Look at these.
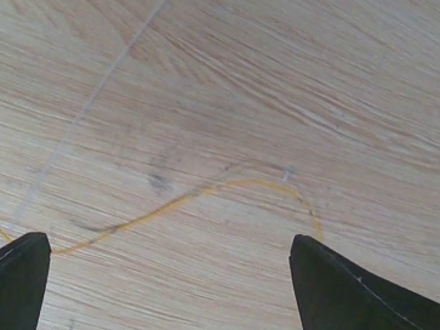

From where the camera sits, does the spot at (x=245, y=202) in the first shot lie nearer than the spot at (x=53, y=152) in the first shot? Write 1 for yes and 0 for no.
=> 0
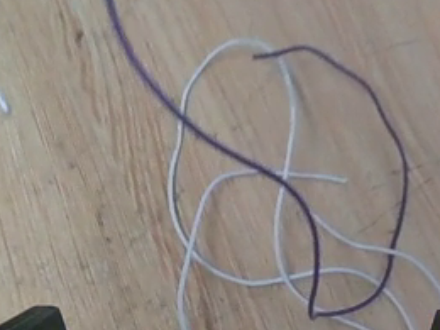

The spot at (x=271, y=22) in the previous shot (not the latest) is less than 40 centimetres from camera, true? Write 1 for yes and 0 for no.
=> 1
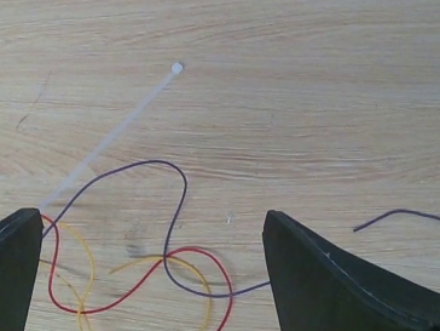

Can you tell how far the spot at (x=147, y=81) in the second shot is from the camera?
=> Close to 27.2 centimetres.
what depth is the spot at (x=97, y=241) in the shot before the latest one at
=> Looks like 24.2 centimetres.
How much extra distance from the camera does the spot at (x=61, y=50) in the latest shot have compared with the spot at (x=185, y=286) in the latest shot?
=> Just about 7.1 centimetres.
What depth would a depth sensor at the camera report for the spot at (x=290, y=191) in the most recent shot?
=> That's 35.9 centimetres.
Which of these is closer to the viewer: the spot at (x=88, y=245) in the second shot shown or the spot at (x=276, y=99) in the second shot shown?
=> The nearer one is the spot at (x=88, y=245) in the second shot shown.
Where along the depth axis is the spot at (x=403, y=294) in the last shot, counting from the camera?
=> About 8.6 centimetres from the camera.
